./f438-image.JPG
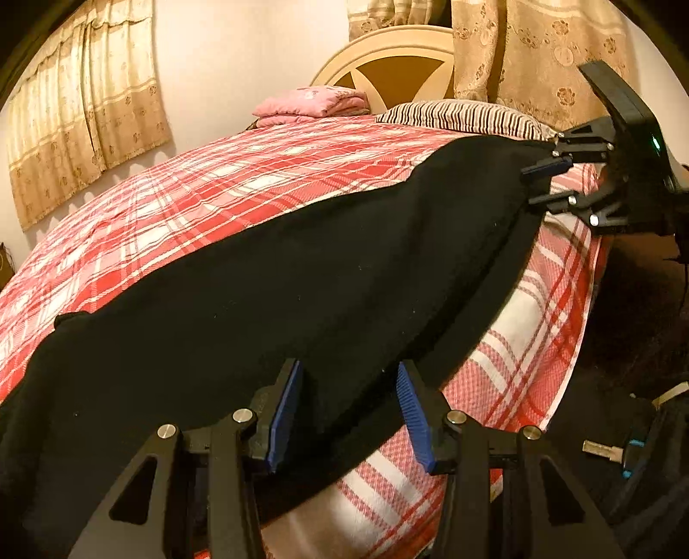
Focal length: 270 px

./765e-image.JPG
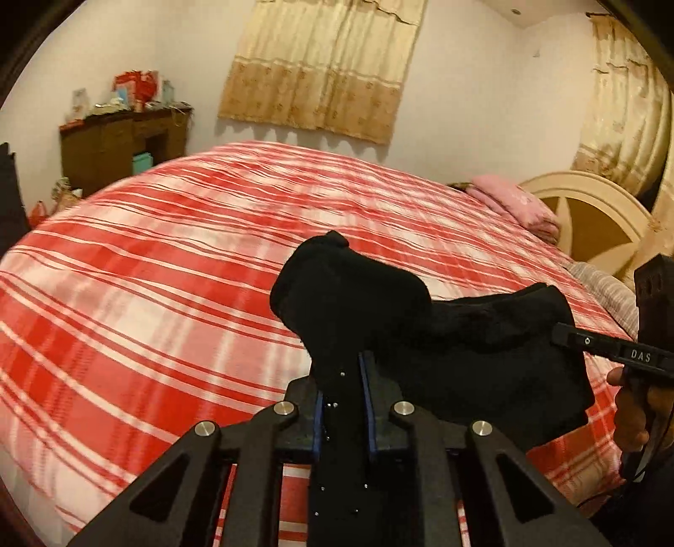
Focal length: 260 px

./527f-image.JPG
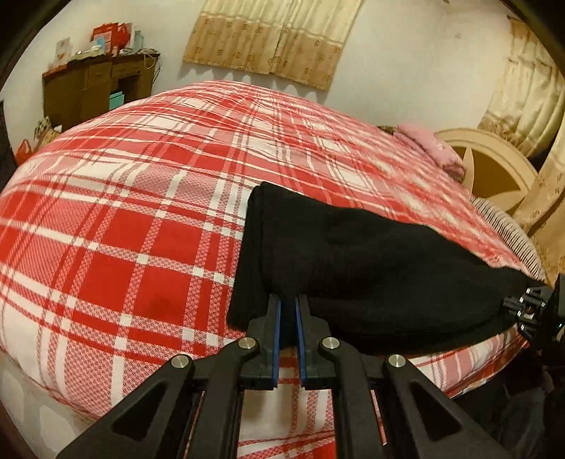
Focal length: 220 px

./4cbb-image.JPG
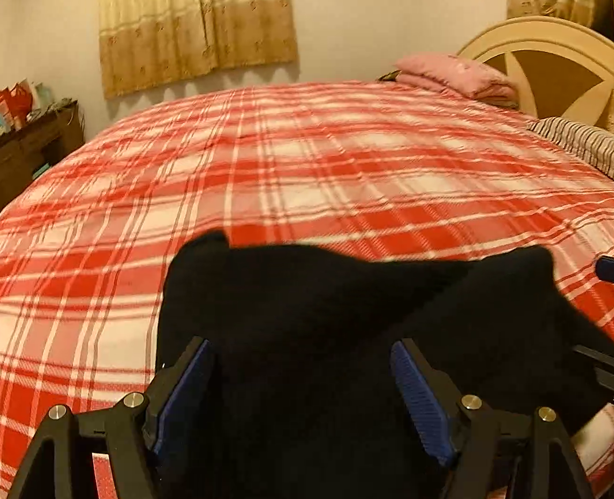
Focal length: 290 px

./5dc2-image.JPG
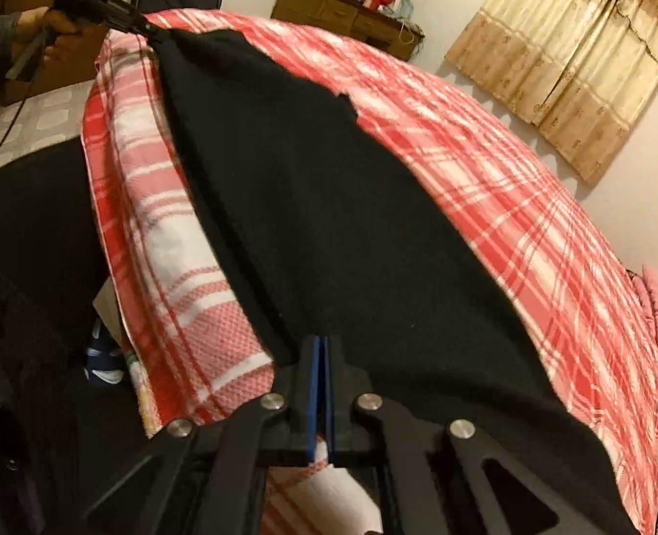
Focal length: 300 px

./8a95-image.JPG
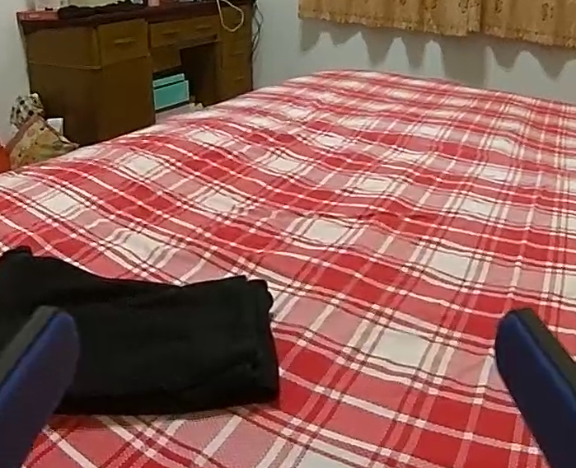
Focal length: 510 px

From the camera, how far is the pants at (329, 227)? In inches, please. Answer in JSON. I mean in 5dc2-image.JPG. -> {"result_in": 7.0}
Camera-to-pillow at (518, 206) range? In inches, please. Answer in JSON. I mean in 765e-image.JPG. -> {"result_in": 42.3}
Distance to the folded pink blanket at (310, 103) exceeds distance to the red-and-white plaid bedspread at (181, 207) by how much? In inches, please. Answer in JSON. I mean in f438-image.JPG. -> {"result_in": 28.3}
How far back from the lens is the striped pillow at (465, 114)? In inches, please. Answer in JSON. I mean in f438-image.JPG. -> {"result_in": 25.6}
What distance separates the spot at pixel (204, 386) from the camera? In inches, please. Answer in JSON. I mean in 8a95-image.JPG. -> {"result_in": 14.9}
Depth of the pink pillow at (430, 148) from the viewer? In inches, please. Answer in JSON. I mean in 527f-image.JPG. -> {"result_in": 45.3}
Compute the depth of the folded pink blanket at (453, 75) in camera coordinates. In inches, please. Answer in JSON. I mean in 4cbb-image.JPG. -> {"result_in": 38.7}
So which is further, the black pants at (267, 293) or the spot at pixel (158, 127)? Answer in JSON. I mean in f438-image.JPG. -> {"result": "spot at pixel (158, 127)"}
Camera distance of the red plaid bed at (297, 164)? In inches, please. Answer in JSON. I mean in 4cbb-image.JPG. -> {"result_in": 15.1}
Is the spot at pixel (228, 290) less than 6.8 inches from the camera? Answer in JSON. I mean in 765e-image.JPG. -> {"result": false}
